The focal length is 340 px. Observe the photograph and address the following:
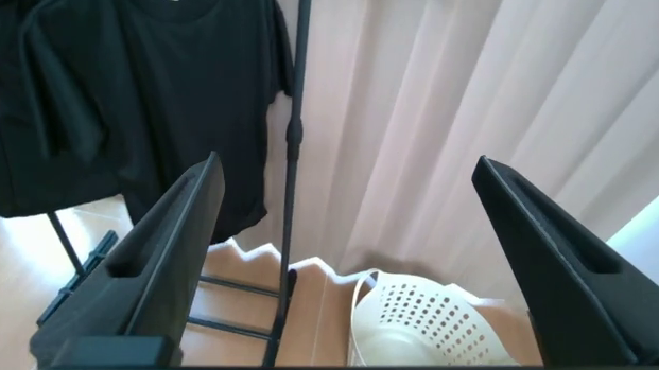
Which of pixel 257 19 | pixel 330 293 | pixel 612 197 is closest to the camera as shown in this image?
pixel 257 19

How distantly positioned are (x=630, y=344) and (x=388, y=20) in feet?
2.421

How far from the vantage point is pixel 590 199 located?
92.6 cm

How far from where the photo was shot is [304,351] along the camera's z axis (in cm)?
110.7

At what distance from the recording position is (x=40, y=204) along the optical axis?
690 mm

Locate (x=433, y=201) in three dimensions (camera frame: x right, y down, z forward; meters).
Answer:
(0.308, 0.050, 1.014)

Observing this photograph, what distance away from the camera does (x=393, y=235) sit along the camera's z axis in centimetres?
115.3

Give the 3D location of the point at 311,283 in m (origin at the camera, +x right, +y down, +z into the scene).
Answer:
(-0.066, 0.372, 1.289)

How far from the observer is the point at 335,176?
1.072m

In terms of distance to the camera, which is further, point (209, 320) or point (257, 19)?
point (209, 320)

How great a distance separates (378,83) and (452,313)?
28.53 inches

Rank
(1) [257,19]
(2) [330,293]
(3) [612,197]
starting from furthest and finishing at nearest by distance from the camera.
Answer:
(2) [330,293] > (3) [612,197] > (1) [257,19]

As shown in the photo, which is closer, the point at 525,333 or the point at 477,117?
the point at 477,117

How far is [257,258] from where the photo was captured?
1329mm

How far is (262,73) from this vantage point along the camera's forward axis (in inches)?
27.61

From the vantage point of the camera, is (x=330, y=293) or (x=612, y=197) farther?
(x=330, y=293)

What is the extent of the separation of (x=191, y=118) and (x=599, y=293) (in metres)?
0.698

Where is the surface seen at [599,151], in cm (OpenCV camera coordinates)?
(64.8, -8.2, 82.1)

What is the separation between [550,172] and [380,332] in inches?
28.25

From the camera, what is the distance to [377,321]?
3.735ft

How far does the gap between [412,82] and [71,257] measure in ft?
3.846

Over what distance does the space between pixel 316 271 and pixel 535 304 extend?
126.6 centimetres

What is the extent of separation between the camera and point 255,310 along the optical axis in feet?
3.864
